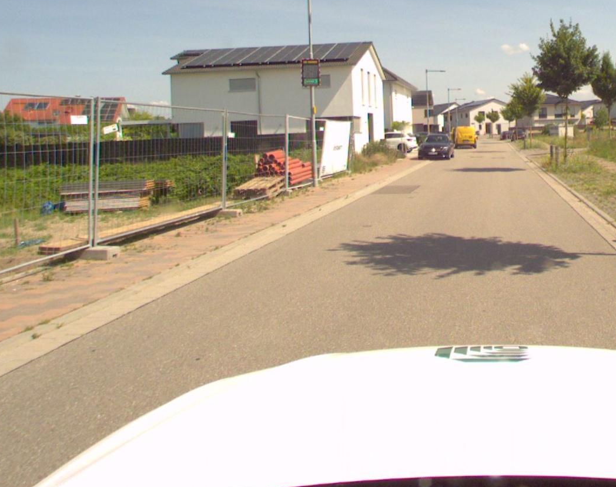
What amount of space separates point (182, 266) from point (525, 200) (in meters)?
7.34

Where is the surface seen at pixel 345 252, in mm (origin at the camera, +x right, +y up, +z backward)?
(510, -121, -7763)

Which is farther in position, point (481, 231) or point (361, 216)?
point (361, 216)

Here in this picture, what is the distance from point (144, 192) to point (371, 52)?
59.0 ft

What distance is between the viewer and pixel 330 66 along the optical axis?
108ft

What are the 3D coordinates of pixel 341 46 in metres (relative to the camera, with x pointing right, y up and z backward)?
(1.94, 12.20, -35.83)

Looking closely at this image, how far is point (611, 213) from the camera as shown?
9103 millimetres

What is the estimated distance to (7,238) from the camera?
22.1 meters

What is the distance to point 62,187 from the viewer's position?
27.2m

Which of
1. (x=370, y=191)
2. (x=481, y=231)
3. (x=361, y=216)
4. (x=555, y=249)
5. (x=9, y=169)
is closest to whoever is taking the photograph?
(x=555, y=249)

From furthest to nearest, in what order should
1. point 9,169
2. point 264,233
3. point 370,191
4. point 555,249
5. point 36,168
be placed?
1. point 9,169
2. point 36,168
3. point 370,191
4. point 264,233
5. point 555,249

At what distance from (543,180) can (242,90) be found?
2315 cm

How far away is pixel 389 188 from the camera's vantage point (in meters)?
15.8

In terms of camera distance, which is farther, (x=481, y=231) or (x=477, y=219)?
(x=477, y=219)

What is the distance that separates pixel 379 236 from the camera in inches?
342

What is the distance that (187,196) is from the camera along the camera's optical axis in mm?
28916

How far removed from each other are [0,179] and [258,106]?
1263cm

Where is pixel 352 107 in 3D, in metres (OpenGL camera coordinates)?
(2.51, 7.72, -33.39)

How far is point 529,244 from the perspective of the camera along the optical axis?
722 centimetres

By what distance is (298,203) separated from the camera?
13.2 m

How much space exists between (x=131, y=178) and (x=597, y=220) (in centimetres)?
2550

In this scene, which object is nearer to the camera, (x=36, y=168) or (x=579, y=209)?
(x=579, y=209)

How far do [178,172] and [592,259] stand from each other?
2619 cm
